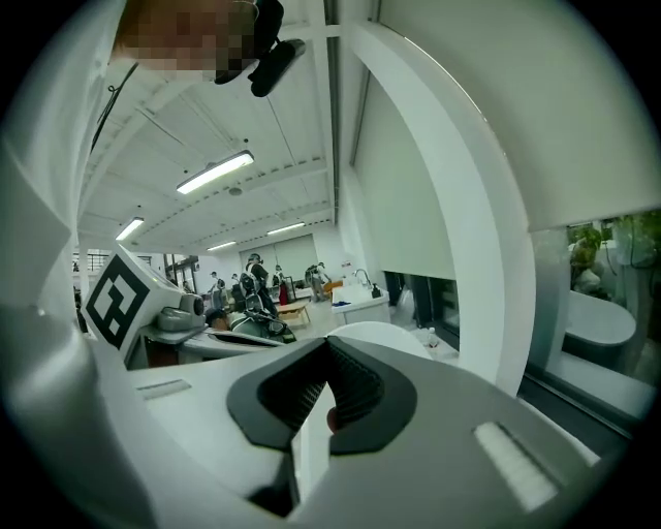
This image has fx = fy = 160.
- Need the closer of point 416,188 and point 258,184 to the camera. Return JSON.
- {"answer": "point 416,188"}
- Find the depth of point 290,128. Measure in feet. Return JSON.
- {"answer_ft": 5.2}
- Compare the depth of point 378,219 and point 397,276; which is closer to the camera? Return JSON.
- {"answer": "point 378,219"}
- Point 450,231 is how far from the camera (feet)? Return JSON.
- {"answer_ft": 1.6}
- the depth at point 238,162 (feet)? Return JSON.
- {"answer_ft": 5.0}
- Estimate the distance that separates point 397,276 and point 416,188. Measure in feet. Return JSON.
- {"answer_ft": 4.9}
